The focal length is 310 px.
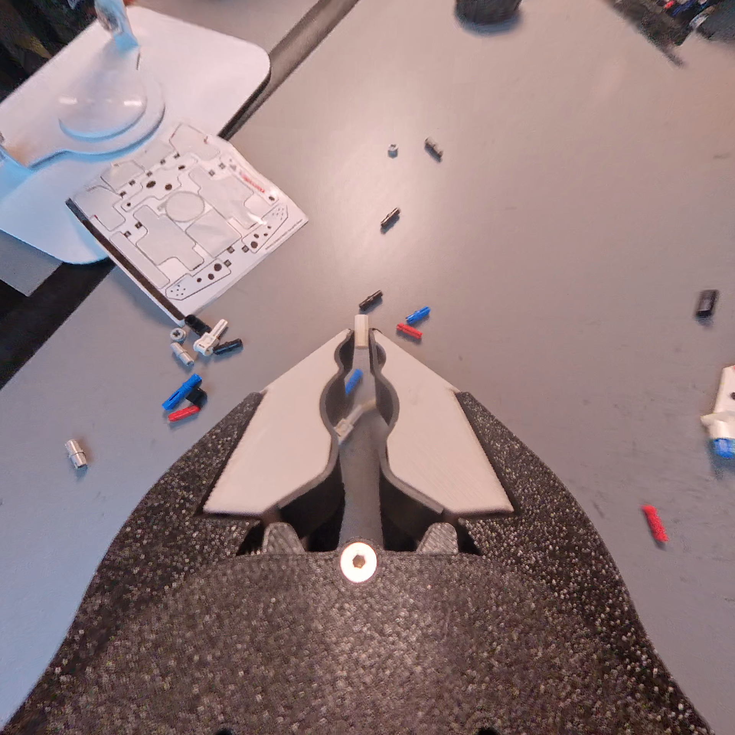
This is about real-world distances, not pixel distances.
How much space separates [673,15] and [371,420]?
382 mm

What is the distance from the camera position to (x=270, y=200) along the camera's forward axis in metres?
0.206

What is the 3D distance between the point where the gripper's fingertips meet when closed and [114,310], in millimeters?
163

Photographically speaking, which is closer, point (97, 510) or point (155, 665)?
point (155, 665)

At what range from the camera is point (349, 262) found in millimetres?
198

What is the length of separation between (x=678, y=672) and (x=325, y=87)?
407 millimetres

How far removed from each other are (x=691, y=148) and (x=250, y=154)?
0.315 m

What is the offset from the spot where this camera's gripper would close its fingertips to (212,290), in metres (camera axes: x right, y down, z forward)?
(-0.096, -0.033, 0.039)

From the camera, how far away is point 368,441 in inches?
6.57

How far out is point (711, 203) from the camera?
206 millimetres

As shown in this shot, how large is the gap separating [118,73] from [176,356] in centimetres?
24.3

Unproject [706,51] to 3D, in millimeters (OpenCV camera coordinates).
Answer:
(270, -251, 246)

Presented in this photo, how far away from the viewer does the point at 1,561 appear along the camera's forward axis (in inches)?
5.97

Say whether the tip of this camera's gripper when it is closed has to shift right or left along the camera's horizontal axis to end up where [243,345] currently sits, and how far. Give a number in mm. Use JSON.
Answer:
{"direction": "left", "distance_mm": 74}

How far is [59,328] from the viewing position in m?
0.188

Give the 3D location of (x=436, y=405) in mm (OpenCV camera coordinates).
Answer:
(20, 11, 92)

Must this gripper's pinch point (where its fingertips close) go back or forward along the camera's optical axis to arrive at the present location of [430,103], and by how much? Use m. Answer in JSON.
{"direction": "forward", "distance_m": 0.084}

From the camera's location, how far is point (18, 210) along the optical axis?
0.685 ft

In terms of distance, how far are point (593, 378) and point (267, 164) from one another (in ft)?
0.839

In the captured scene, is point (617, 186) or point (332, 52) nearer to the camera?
point (617, 186)

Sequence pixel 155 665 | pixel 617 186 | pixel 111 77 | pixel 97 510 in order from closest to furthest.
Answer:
pixel 155 665
pixel 97 510
pixel 617 186
pixel 111 77

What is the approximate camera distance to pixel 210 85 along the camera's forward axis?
0.788 ft

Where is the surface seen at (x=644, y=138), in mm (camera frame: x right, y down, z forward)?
(200, -165, 222)

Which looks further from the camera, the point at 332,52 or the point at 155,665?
the point at 332,52

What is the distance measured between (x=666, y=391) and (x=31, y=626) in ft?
1.120

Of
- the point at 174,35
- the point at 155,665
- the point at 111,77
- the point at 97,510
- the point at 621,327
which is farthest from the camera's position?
the point at 174,35

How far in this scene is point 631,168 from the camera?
21.5 cm
